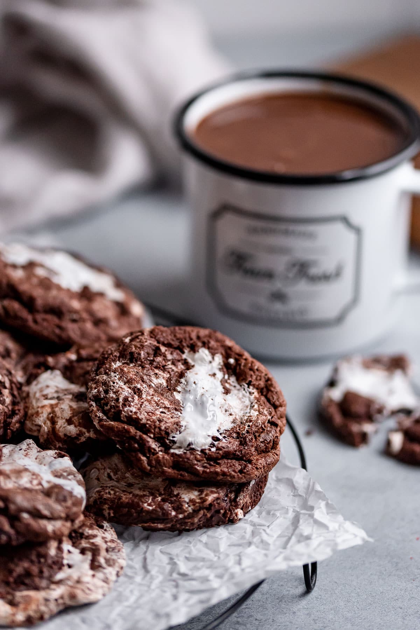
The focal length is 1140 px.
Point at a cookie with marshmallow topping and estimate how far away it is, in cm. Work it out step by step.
Location: (188, 405)
Edges: (95, 370), (278, 439)
Apparent size = √((278 − 95)² + (439 − 370)²) = 196 px
True size ≈ 6.9 cm
Distance from the camera = focal length × true size / apparent size = 1140 × 6.9 / 196 = 40.1 cm
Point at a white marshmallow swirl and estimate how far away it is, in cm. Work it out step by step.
Location: (210, 402)
Edges: (200, 449), (219, 355)
Apparent size = √((219 − 200)² + (449 − 355)²) = 96 px
True size ≈ 3.4 cm
Distance from the camera = focal length × true size / apparent size = 1140 × 3.4 / 96 = 40.4 cm
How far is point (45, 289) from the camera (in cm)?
45.9
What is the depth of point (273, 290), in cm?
51.7
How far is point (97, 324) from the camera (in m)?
0.467
